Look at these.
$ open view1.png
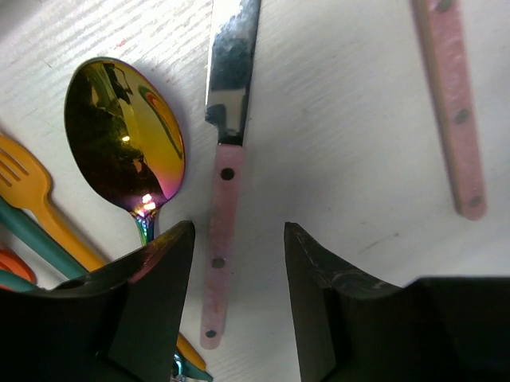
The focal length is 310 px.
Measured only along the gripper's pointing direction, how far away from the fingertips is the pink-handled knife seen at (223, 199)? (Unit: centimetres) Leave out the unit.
0.8
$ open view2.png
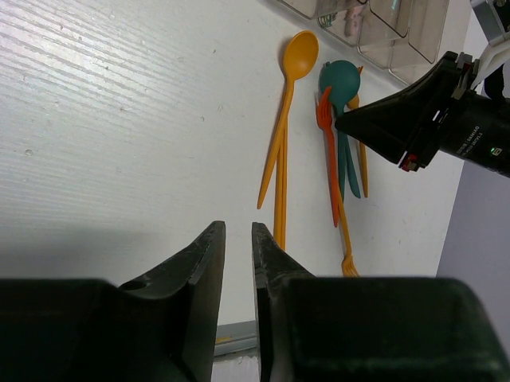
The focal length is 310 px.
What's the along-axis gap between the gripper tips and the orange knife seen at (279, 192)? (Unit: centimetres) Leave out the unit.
12.6
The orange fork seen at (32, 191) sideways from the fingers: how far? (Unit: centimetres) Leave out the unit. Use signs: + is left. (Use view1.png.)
8.9
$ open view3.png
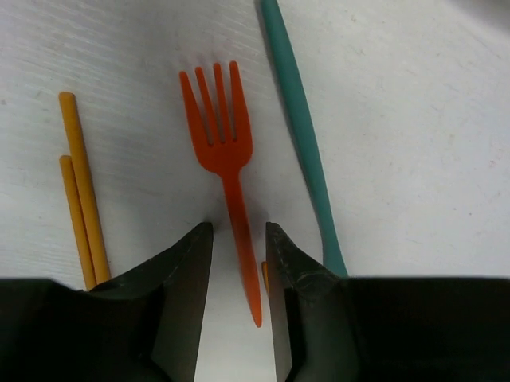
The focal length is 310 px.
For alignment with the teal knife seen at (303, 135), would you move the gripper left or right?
right
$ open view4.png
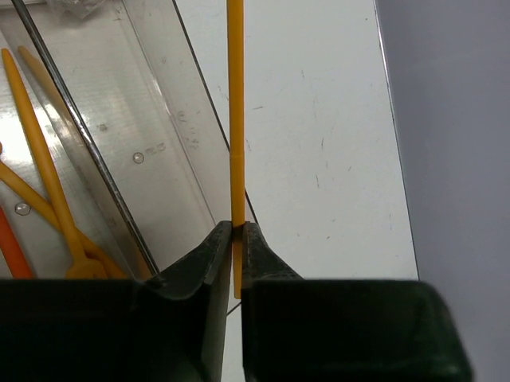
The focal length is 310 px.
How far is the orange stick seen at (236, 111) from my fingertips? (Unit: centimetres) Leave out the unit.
5.9
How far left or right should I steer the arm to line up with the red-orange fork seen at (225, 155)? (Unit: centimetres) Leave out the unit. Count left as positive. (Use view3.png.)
0.4
